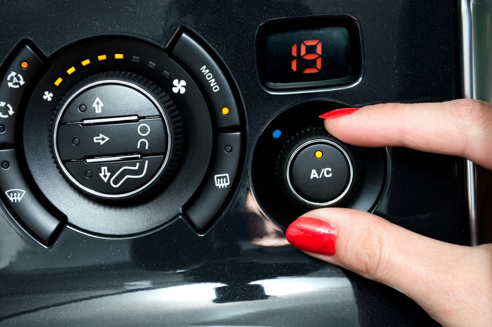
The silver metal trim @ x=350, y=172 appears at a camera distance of nine inches.
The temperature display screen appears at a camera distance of nine inches.
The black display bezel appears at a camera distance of nine inches.
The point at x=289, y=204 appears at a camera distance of nine inches.
